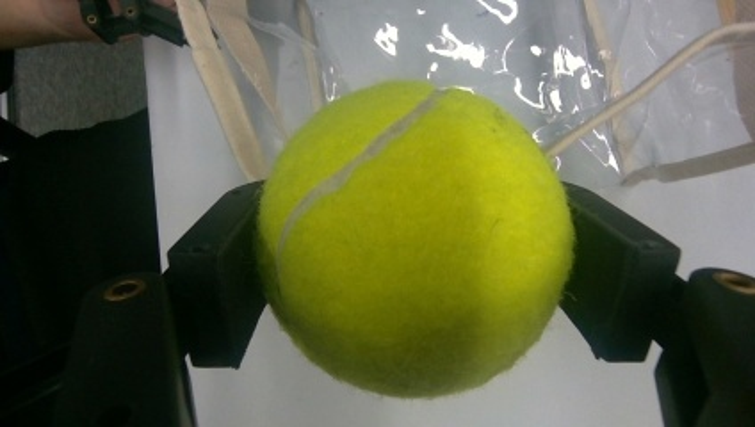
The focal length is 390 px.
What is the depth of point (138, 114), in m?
0.45
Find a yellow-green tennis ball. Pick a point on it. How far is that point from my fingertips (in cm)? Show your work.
Where the fingertips would meet: at (407, 235), depth ≈ 11.2 cm
Yellow-green tennis ball: at (415, 239), depth ≈ 6.8 cm
Ahead = object depth - fingertip depth = 6.8 - 11.2 = -4.4 cm
Right of the fingertips ≈ -0.2 cm
Down from the fingertips ≈ -0.2 cm
Distance = √(ahead² + right² + down²) = √((-4.4)² + (-0.2)² + (-0.2)²) = 4.4 cm
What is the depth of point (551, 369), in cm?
30.4
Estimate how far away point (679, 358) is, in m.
0.07
